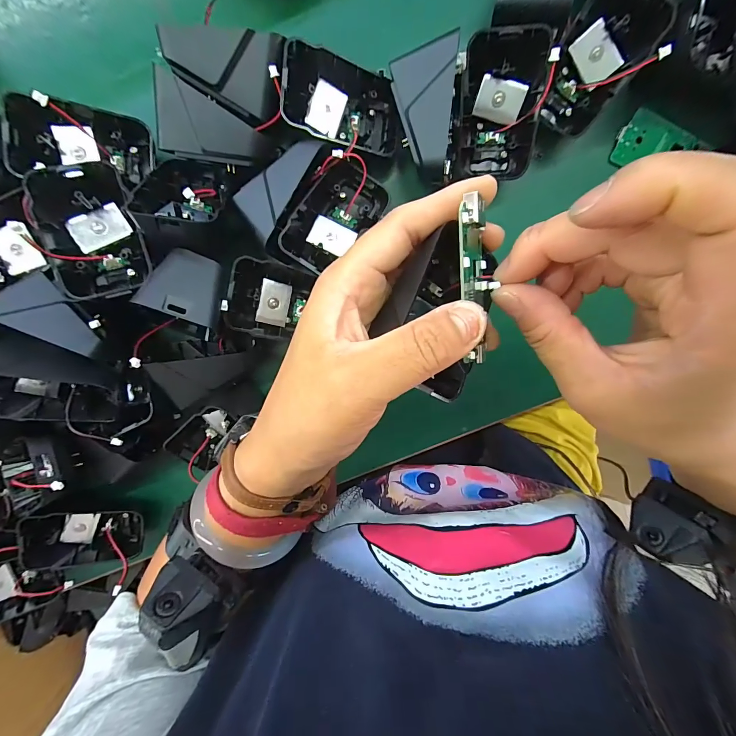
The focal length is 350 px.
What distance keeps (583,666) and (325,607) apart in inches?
4.25

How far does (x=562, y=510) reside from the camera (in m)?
0.210

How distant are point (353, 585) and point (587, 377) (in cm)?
14.3

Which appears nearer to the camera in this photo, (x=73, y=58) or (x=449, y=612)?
(x=449, y=612)

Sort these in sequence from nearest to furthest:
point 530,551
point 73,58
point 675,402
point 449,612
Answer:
point 675,402 → point 449,612 → point 530,551 → point 73,58

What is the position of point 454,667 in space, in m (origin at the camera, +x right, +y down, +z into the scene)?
(0.034, 0.116, 0.135)

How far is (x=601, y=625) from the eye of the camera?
0.147m

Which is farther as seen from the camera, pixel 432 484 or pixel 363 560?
pixel 432 484

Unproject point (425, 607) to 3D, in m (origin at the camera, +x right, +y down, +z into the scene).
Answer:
(0.027, 0.112, 0.164)

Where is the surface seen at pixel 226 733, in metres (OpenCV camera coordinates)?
(-0.057, 0.146, 0.140)

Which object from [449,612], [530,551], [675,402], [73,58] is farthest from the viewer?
[73,58]

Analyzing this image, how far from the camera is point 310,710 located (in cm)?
13.3

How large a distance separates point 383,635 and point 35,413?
23.2cm

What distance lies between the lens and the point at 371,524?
20.9 cm

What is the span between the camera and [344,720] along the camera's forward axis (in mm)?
129

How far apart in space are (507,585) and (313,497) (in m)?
0.101

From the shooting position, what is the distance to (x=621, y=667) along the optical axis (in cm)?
13.5

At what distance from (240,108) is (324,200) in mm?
65

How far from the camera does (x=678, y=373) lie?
0.352 ft

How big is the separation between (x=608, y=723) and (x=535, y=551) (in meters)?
0.067

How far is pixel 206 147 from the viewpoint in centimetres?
19.5

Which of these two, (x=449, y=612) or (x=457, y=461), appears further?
(x=457, y=461)

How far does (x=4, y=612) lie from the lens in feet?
0.829
